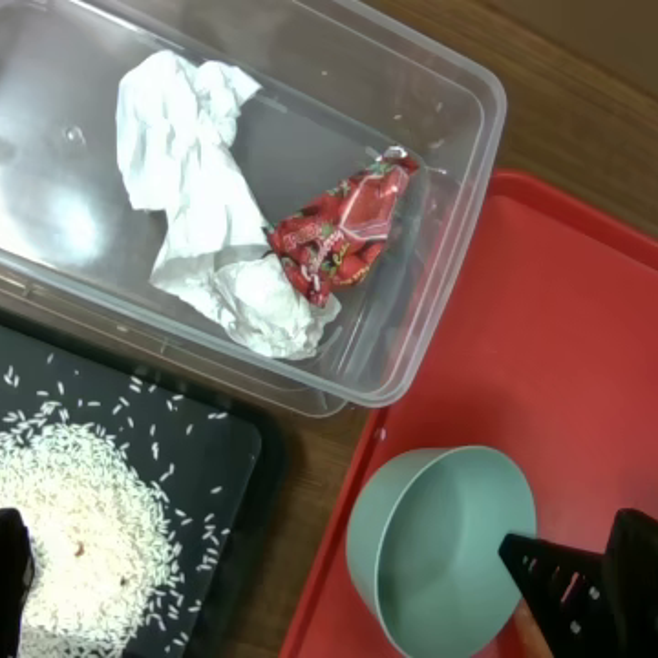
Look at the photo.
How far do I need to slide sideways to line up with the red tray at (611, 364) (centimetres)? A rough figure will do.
right 21

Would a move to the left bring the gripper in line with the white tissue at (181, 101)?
Yes

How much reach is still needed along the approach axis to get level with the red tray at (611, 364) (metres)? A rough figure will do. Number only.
0.30

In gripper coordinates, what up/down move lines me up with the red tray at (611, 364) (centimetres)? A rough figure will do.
down 13

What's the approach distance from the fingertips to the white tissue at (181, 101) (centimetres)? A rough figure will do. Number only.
29

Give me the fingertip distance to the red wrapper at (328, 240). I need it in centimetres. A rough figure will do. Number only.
27

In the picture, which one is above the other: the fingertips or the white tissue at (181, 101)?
The white tissue at (181, 101)

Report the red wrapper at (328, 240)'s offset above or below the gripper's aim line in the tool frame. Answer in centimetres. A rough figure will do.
down 4

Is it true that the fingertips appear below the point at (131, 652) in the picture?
No

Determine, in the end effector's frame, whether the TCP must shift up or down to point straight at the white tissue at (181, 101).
up

